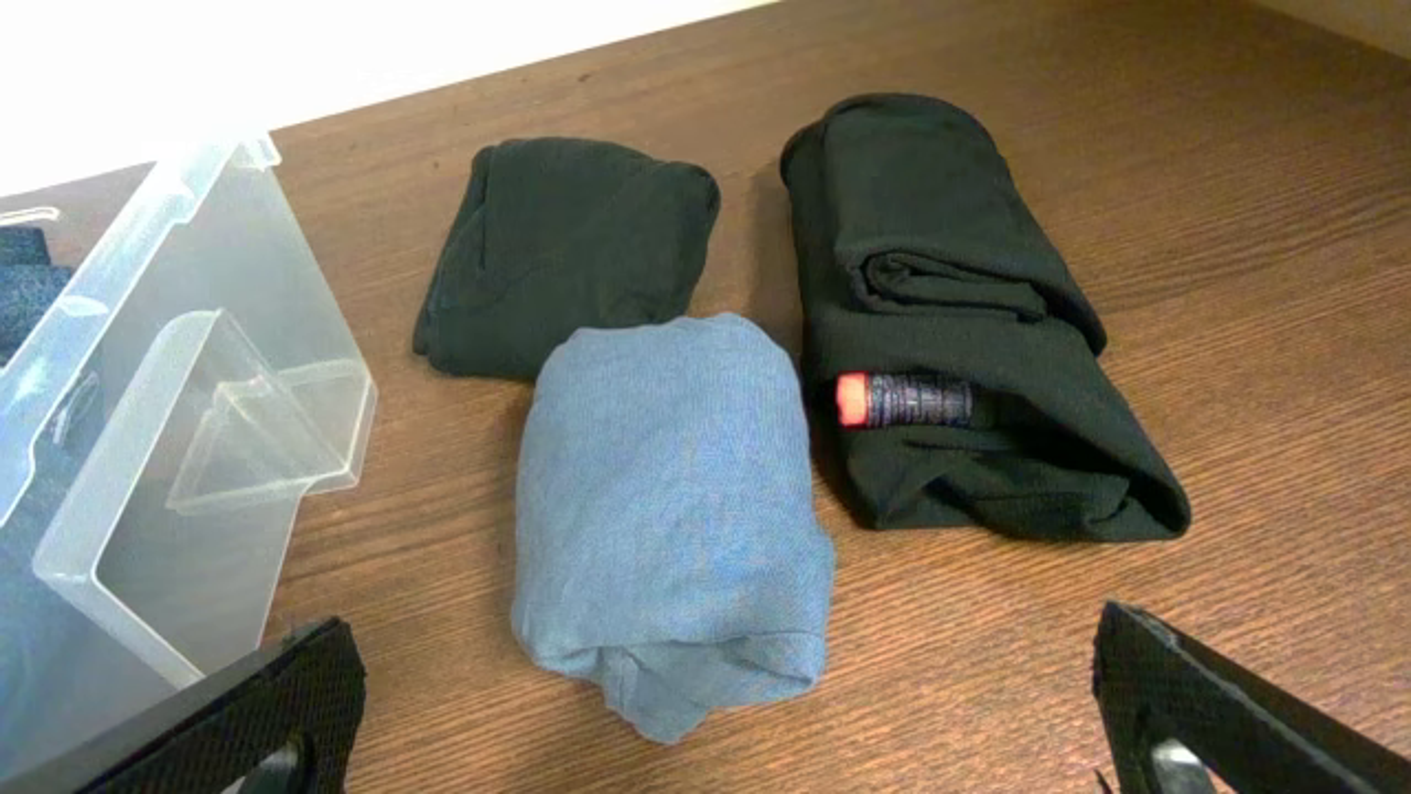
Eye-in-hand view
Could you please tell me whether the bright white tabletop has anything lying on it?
The tabletop is actually brown with a wood grain, and there are folded cloths lying on it.
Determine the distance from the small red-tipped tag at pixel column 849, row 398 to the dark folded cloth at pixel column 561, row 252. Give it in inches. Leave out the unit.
5.3
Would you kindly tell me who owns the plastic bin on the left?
Sorry, I can't tell from the photo.
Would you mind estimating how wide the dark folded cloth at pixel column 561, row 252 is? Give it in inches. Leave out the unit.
4.3
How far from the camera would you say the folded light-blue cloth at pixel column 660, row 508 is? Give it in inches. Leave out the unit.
7.6
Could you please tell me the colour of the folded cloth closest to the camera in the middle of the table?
It is light blue.
